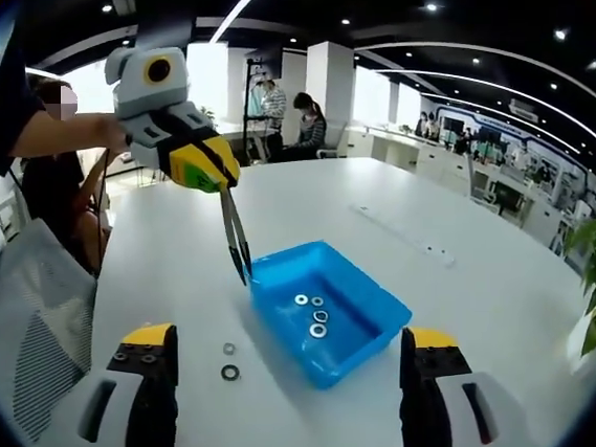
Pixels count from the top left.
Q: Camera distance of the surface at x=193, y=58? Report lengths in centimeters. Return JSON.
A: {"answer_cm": 282.9}
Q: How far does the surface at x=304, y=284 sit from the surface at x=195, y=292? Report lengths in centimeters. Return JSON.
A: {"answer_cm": 15.5}
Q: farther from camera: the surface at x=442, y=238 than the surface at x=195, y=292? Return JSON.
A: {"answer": true}
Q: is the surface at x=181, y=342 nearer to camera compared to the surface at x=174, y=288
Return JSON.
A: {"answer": true}
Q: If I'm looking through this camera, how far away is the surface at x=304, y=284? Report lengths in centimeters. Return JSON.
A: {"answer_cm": 30.4}
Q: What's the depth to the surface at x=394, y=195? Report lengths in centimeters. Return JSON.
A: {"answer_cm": 66.8}
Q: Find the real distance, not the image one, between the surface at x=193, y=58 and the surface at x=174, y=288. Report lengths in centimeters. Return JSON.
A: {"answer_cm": 435.2}
